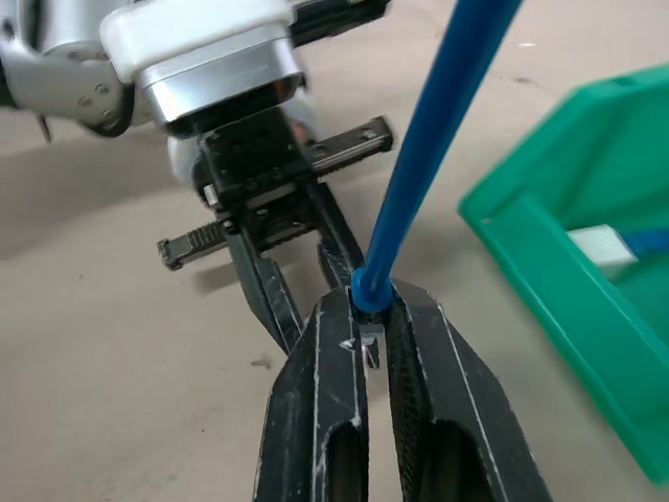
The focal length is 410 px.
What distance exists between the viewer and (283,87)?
0.127m

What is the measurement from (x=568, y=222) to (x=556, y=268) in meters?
0.052

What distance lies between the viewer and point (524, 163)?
15.6 cm

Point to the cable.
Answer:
[434, 145]

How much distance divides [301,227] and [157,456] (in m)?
0.101

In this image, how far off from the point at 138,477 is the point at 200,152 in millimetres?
119

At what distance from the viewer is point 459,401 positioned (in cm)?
6.1

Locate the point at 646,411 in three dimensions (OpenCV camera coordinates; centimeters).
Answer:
(9.9, 5.0, 12.8)

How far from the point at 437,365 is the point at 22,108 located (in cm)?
20.8

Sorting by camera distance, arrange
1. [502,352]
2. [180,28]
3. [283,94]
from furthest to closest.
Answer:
1. [502,352]
2. [283,94]
3. [180,28]

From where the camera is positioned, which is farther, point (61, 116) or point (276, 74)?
point (61, 116)

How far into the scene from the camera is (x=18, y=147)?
0.245m

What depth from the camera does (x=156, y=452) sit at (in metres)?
0.151

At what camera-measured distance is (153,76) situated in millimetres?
109

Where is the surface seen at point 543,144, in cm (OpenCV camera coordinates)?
(7.8, -4.0, 15.1)

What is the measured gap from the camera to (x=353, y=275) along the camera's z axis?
0.086 m

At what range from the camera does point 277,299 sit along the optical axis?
0.144 m

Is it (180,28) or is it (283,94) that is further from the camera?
(283,94)
